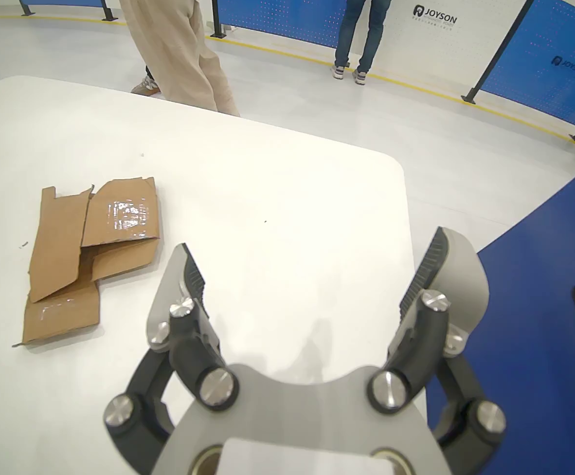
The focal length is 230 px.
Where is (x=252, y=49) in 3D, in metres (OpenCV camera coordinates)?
(-0.403, -2.221, 2.604)

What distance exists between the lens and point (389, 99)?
2451 millimetres

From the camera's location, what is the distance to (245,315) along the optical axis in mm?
277

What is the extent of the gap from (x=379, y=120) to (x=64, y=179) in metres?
2.356

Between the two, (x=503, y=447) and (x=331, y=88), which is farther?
(x=331, y=88)

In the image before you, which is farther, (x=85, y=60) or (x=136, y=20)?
(x=85, y=60)

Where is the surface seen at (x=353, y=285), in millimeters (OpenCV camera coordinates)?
(94, 65, 322)

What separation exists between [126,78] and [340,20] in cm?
207.0

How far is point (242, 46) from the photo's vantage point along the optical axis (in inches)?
103.89

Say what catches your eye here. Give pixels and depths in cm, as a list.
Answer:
- carton (85, 249): 29.1 cm

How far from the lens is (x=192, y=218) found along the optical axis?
345 mm

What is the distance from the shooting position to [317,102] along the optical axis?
2107mm

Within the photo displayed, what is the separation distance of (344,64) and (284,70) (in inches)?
25.18

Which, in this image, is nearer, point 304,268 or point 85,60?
point 304,268

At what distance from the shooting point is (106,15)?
2611 mm

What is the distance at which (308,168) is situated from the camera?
45.7 centimetres

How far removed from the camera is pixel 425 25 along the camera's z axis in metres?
1.987

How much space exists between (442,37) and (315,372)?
3.120 meters
